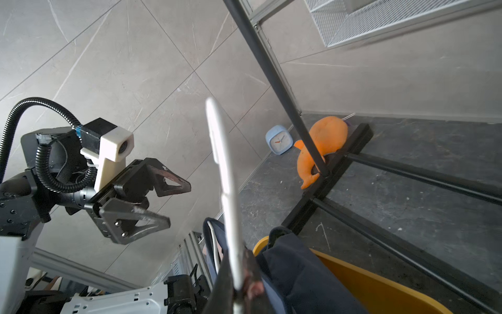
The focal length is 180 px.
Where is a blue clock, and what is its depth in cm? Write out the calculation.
Location: (279, 140)
Edges: (271, 128), (286, 150)
Size in pixels = sqrt((286 - 271)**2 + (150 - 128)**2) = 27 px
Physical size ~ 10.2 cm
Depth = focal length * physical size / size in pixels = 180 * 10.2 / 27 = 68.0 cm
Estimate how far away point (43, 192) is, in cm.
25.7
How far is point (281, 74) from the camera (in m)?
0.760
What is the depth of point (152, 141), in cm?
61.7
